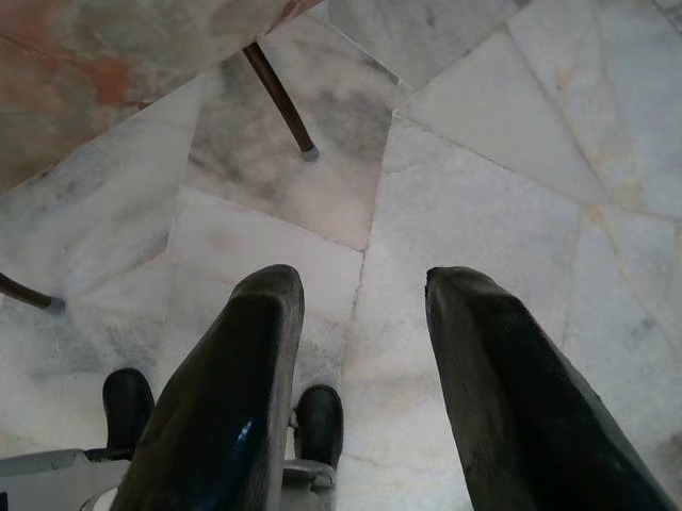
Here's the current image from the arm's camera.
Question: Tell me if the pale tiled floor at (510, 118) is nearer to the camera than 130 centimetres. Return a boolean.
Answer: true

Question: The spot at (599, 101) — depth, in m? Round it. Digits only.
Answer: 0.69

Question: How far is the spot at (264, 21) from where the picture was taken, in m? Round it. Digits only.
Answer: 0.43

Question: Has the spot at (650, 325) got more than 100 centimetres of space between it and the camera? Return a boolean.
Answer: false

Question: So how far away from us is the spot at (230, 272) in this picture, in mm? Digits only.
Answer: 671

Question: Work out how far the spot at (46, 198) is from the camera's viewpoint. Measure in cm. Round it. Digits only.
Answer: 69

